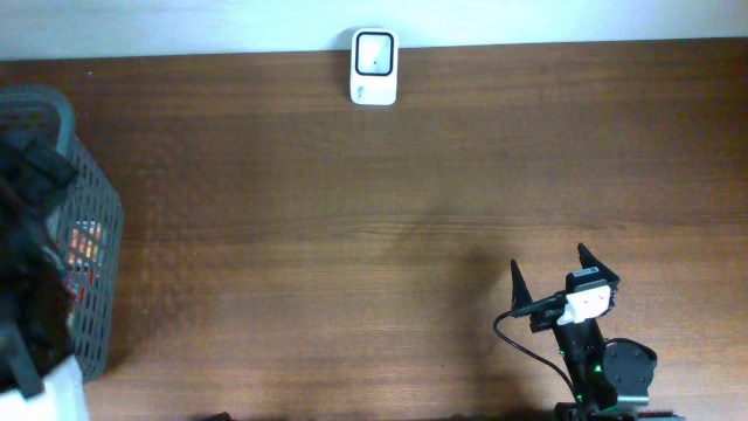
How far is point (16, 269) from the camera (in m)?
0.361
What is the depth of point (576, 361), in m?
0.678
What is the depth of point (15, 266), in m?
0.359
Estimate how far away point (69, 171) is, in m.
0.499
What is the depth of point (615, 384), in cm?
59.1
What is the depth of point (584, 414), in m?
0.668
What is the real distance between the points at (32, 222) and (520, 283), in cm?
57.0
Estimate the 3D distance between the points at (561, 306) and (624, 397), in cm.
14.2
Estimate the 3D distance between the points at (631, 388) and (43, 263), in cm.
57.7
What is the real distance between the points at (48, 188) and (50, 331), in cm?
18.0
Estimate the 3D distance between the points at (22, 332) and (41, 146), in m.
0.217
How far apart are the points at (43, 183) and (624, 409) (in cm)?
65.6
